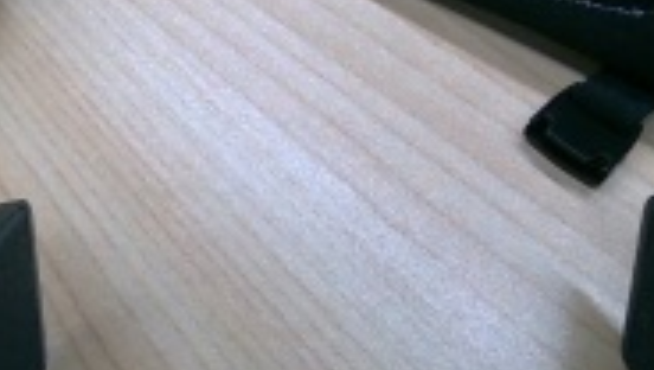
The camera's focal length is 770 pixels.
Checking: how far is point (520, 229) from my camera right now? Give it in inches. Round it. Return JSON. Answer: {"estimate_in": 5}
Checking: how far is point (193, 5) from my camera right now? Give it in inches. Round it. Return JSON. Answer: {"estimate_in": 5}
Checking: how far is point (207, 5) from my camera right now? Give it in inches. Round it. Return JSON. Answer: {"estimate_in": 5}
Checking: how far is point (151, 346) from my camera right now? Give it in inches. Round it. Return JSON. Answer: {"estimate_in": 4}
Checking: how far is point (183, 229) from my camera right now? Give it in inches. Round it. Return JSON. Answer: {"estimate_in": 4}
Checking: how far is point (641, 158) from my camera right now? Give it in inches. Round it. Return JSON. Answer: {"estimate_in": 5}
